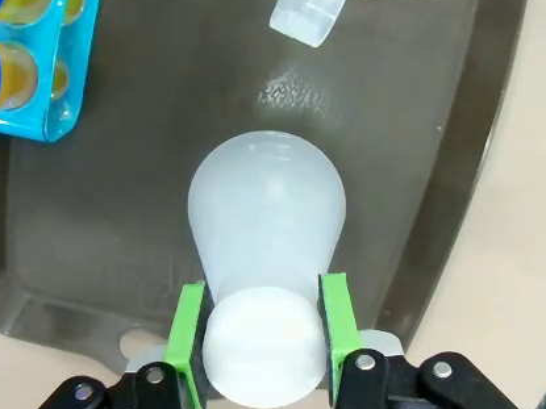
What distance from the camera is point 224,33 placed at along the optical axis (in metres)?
0.242

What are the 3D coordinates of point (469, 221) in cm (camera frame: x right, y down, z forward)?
(13.5, 1.3, 31.1)

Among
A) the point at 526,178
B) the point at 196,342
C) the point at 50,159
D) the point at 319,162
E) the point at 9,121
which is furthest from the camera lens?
the point at 526,178

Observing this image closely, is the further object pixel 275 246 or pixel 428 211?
pixel 428 211

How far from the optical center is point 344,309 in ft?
0.422

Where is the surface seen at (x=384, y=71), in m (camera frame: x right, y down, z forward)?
(0.065, -0.074, 0.261)

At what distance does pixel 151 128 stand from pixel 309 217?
11.2 centimetres

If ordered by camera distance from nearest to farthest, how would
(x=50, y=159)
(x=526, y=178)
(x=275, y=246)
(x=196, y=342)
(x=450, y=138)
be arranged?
(x=196, y=342), (x=275, y=246), (x=50, y=159), (x=450, y=138), (x=526, y=178)

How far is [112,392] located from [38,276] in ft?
0.697

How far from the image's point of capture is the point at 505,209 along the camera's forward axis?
0.313 metres

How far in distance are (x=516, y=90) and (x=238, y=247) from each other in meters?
0.224

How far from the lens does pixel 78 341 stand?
0.923 ft

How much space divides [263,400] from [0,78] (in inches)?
5.28

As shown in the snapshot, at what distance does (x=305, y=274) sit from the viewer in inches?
6.18

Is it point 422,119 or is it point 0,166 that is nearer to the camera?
point 0,166

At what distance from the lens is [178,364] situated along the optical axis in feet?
0.363

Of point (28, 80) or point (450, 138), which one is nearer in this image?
point (28, 80)

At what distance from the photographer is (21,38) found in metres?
0.175

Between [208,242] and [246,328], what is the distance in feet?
0.229

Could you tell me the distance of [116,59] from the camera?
9.43 inches

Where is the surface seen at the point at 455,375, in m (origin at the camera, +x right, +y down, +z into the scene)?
(0.041, 0.038, 0.097)

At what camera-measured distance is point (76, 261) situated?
28.1cm

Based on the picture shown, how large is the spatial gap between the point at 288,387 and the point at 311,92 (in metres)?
0.176
